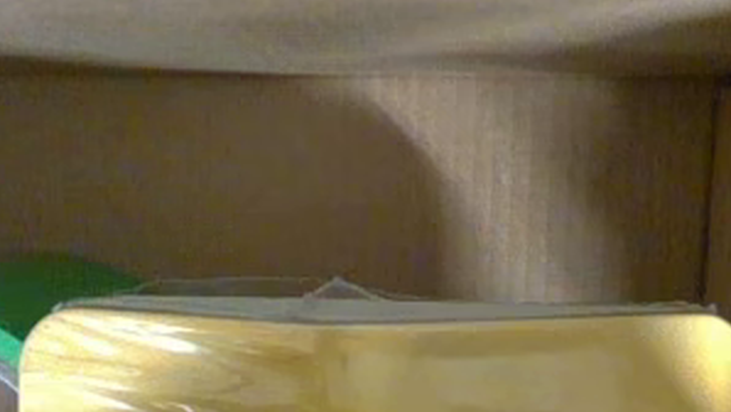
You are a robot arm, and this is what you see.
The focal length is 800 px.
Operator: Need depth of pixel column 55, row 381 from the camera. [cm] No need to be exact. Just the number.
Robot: 8
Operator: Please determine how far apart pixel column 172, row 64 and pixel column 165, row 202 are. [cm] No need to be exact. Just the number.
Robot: 3
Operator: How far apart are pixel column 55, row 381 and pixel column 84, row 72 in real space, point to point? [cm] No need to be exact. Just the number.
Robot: 10
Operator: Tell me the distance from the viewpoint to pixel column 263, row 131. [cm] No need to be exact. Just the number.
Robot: 16
